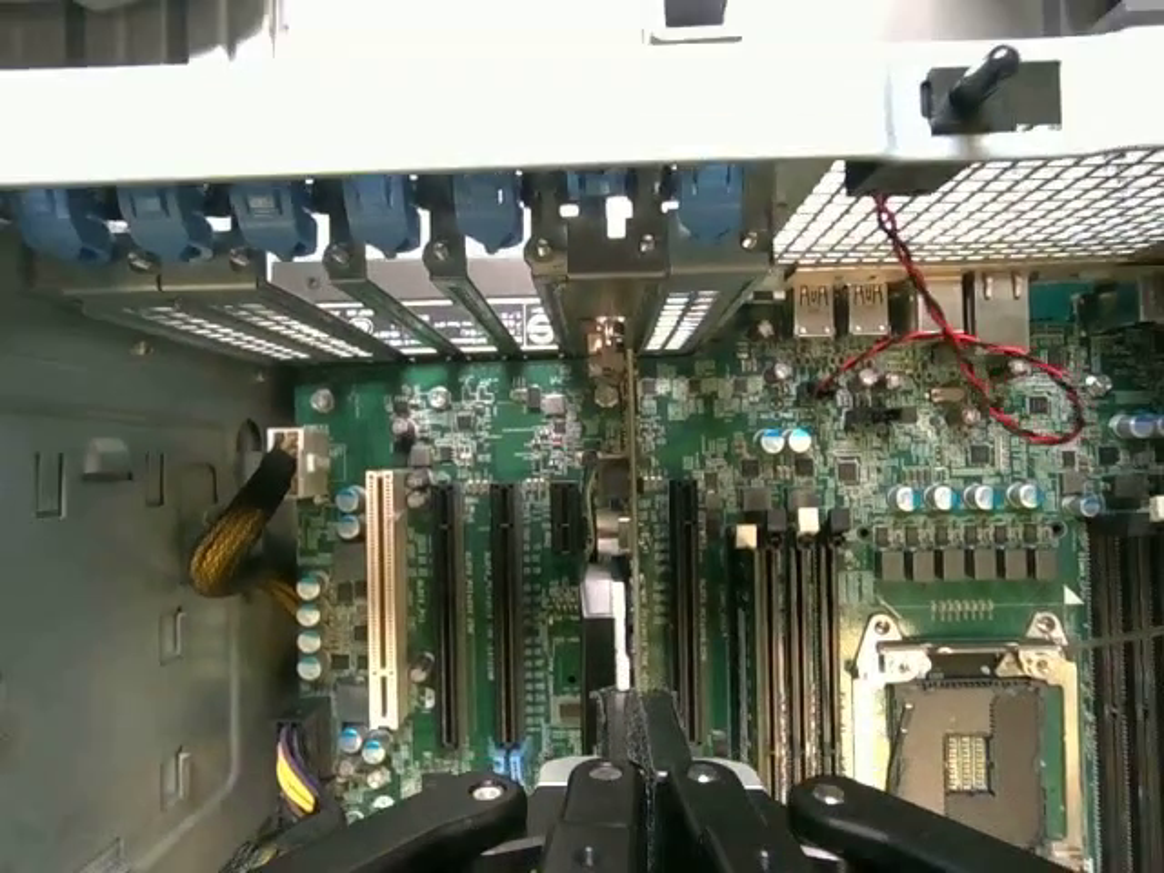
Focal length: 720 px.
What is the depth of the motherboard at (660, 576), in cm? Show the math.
Physical span ≈ 28.3 cm
Edges: (302, 576), (1126, 576)
Span in pixels = 1126 − 302 = 824 px
Depth = focal length × physical span / span in pixels = 720 × 28.3 / 824 = 24.7 cm
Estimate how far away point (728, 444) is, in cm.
25.0
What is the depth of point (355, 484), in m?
0.25
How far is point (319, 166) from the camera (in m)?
0.10
